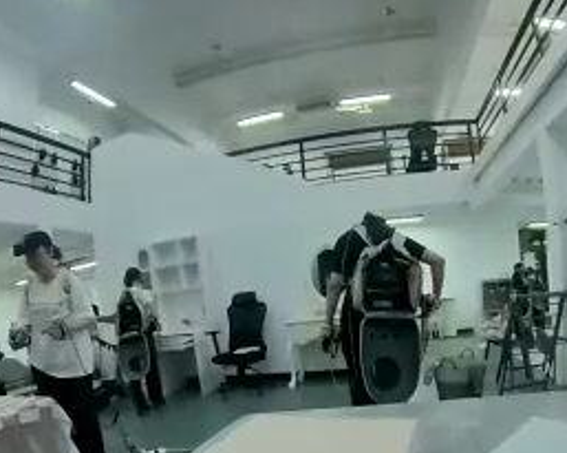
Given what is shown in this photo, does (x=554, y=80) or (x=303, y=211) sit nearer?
(x=554, y=80)

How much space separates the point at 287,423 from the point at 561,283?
2824mm

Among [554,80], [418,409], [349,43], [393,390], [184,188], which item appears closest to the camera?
[418,409]

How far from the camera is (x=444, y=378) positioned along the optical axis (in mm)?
2014

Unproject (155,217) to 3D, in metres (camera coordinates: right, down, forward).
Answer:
(-1.704, -0.166, 4.569)

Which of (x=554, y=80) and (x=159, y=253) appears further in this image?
(x=159, y=253)

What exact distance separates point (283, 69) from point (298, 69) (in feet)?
1.062

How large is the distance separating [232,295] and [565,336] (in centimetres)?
351.0

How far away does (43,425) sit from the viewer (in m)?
1.097

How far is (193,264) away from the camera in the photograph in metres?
4.145

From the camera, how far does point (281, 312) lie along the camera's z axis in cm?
382.7

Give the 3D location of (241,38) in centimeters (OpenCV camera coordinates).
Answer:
(-86.7, -361.5, 654.2)

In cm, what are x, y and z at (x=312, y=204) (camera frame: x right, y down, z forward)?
(33.4, -26.8, 407.0)

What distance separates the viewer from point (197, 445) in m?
2.114

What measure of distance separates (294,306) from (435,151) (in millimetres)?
3714

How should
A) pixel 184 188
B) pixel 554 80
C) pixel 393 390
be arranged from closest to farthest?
pixel 393 390 < pixel 554 80 < pixel 184 188

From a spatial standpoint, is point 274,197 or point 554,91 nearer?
point 554,91

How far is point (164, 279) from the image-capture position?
4.236 meters

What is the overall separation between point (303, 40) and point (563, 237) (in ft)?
19.951

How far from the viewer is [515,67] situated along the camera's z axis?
3.439 meters

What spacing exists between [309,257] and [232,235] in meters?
0.998

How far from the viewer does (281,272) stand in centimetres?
394.7

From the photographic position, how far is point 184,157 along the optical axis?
4627 millimetres
